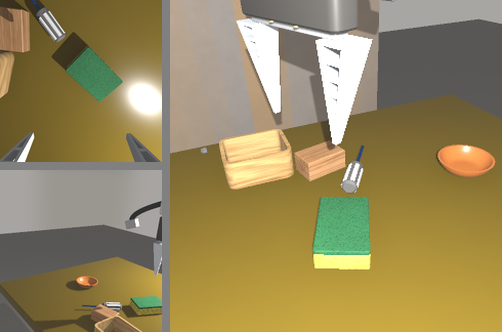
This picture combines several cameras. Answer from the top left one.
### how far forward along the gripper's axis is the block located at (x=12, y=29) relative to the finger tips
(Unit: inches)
Looks like 4 in.

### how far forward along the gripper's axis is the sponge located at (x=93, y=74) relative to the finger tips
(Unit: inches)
Looks like 5 in.

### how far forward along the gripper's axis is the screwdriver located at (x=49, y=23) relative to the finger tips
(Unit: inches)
Looks like 5 in.

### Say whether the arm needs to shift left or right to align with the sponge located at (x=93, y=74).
I'm going with right.

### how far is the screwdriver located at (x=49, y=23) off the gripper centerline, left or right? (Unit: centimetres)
5 cm left, approximately.

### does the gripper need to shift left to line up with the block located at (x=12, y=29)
Yes.

